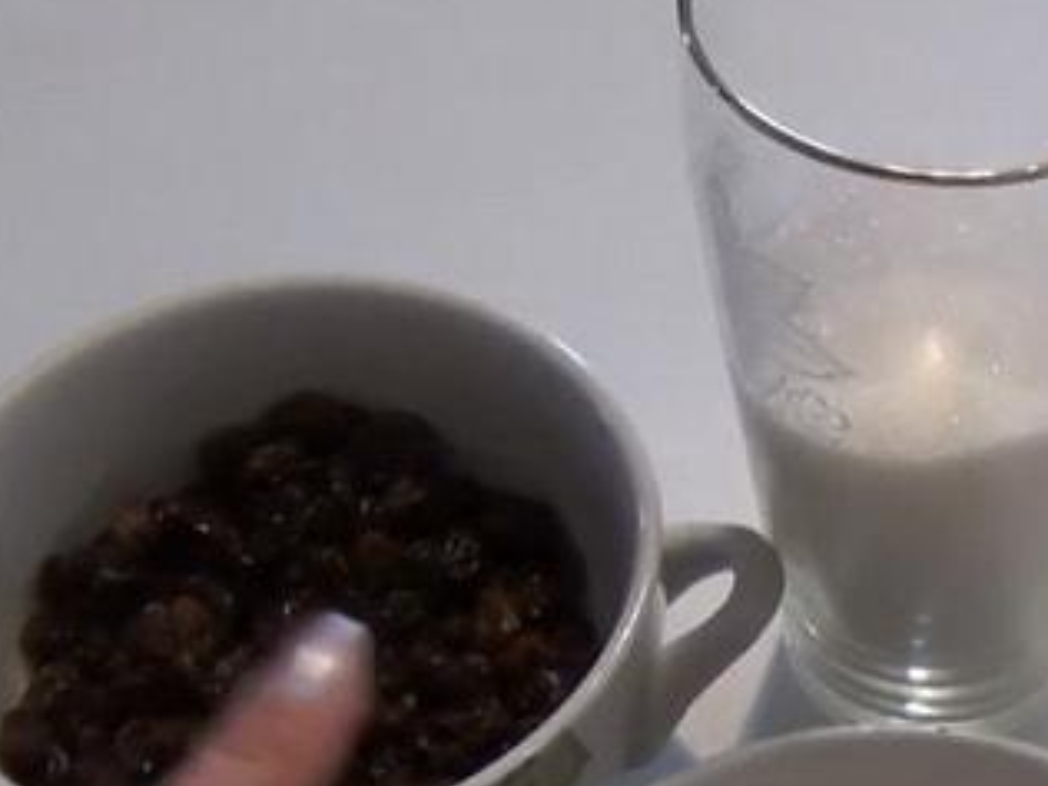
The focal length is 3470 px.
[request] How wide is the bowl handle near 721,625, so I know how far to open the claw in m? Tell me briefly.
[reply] I'd put it at 0.017 metres.
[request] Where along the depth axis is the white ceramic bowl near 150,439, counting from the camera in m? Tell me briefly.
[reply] Roughly 0.572 metres.
